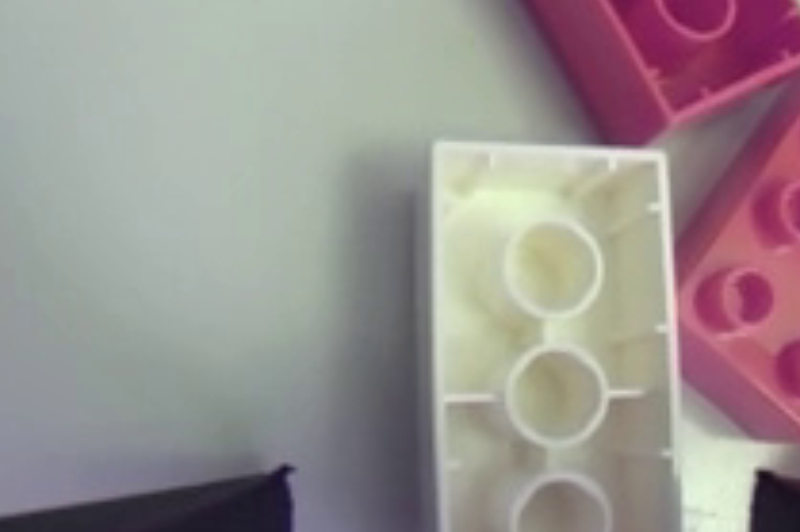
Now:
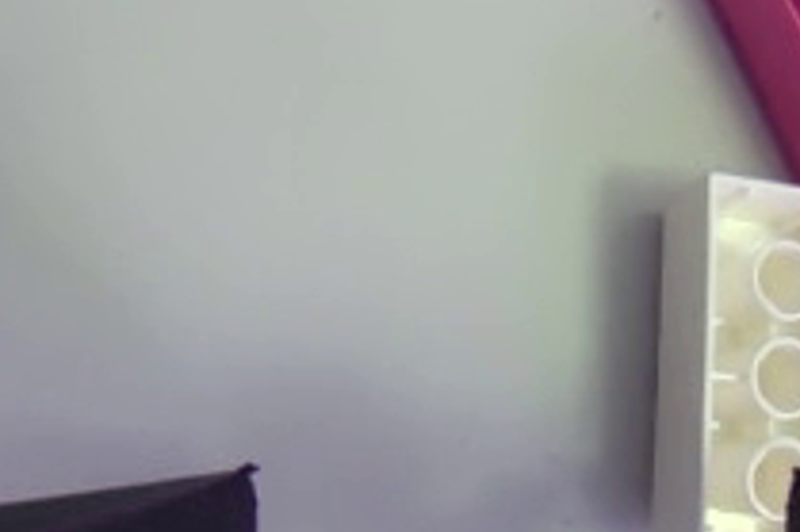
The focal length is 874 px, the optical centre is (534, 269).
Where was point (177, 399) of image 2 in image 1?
out of view
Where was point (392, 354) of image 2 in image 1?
[111, 390]
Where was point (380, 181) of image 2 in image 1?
[88, 194]
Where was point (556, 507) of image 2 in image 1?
out of view
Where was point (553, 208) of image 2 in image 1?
[285, 201]
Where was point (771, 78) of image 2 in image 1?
[552, 10]
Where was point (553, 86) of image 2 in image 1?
[283, 55]
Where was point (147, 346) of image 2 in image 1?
out of view
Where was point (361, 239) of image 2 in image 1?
[71, 262]
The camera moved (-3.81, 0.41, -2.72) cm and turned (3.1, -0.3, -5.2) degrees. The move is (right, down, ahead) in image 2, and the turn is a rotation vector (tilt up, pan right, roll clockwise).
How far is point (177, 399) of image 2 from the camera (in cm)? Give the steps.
In image 1: out of view, so can't triangulate
Depth ≈ 12.9 cm
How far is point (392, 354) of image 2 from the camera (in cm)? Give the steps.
In image 1: (111, 390)
Lens distortion: too large to triangulate
Depth ≈ 13.9 cm
